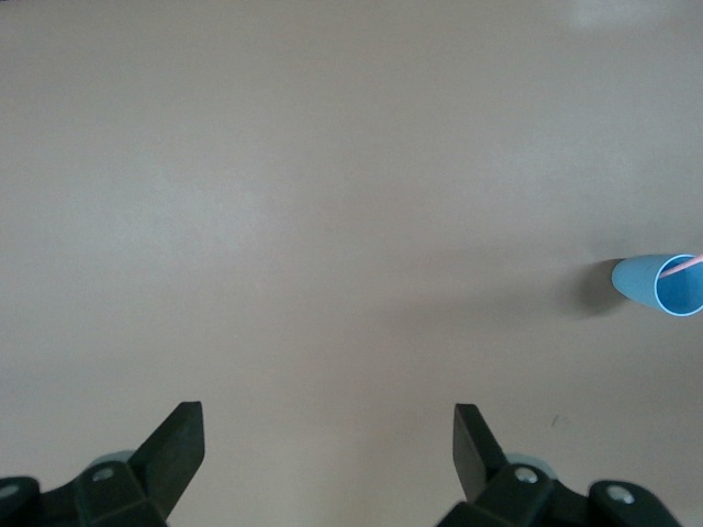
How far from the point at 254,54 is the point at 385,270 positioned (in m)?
0.35

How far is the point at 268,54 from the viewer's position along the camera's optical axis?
582mm

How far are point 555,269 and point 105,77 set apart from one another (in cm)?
69.0

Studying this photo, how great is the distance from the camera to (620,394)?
0.65 meters

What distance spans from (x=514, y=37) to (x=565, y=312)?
0.40m

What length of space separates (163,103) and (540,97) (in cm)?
53.0

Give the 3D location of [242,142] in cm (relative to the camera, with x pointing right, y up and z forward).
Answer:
(-15.7, 17.6, 59.1)

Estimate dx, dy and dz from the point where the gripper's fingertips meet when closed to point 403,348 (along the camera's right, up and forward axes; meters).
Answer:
(0.082, -0.056, 0.465)

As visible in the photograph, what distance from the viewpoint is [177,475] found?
129mm

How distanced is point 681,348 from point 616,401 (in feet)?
0.42

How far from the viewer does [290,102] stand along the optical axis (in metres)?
0.59

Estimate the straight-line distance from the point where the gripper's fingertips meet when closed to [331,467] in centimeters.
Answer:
53.4

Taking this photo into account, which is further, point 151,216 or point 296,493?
point 296,493

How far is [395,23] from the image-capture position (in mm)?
585

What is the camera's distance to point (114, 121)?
22.88 inches

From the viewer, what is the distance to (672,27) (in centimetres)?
60.1

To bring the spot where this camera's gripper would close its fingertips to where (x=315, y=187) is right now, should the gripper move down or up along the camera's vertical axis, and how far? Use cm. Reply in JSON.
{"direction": "up", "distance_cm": 17.7}

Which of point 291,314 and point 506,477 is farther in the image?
point 291,314

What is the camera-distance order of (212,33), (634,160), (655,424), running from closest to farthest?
(212,33)
(634,160)
(655,424)

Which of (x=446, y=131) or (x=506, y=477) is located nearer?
(x=506, y=477)

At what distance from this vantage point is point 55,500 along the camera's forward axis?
102mm

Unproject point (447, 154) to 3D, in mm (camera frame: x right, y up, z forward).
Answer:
(132, 162, 605)

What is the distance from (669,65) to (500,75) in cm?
24.7

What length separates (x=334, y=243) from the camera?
2.002 ft

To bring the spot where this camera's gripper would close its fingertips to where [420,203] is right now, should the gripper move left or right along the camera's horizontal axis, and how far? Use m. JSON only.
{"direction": "right", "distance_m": 0.104}

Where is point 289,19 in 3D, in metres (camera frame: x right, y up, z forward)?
(-0.090, 0.341, 0.578)

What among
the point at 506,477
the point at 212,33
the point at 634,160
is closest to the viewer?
the point at 506,477
